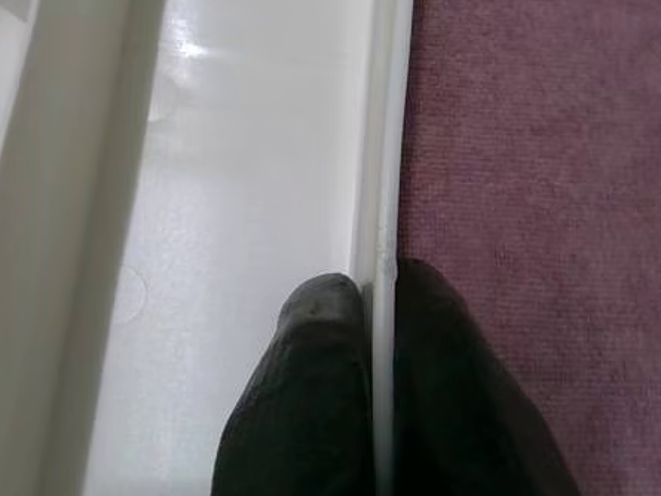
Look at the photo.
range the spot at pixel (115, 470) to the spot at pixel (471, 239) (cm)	7.9
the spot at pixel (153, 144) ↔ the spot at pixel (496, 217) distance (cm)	7.2
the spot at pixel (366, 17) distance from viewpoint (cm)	13.3
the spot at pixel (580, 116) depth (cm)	12.4
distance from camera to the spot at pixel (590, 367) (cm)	11.0
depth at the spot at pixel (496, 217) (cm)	11.8
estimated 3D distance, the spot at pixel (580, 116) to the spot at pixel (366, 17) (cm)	5.0
